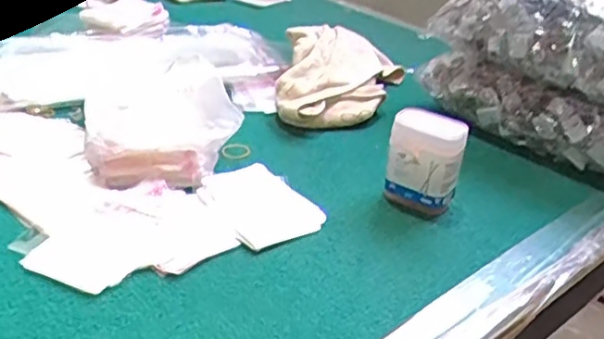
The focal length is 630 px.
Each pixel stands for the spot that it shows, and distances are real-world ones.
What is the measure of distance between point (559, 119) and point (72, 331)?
0.544 meters

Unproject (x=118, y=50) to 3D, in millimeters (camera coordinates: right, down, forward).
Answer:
(-239, -155, 818)

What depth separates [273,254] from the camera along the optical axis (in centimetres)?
52.3

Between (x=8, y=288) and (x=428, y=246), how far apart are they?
1.122 ft

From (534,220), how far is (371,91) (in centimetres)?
27.1

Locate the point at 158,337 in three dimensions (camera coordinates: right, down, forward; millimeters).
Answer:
(-97, 115, 429)

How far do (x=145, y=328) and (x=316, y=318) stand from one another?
0.121 metres

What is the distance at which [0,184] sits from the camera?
575mm

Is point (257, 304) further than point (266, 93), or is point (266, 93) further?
point (266, 93)

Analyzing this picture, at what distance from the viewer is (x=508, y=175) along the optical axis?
67.3 centimetres

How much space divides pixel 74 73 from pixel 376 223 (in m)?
0.429

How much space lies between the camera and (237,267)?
50.3 cm

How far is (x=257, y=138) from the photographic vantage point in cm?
70.9

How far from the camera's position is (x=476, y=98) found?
2.450 ft

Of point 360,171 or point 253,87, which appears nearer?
point 360,171

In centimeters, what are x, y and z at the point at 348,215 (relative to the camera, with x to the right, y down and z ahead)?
(4.3, 4.2, 57.9)

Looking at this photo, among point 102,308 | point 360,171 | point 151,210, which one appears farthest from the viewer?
point 360,171

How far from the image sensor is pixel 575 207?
634 mm

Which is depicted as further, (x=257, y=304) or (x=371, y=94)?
(x=371, y=94)

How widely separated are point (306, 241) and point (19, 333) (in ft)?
0.769

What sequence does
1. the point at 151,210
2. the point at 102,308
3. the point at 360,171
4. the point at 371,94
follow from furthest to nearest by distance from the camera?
the point at 371,94 > the point at 360,171 > the point at 151,210 > the point at 102,308

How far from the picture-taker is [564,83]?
675 mm

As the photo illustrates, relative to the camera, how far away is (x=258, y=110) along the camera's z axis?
0.772 m
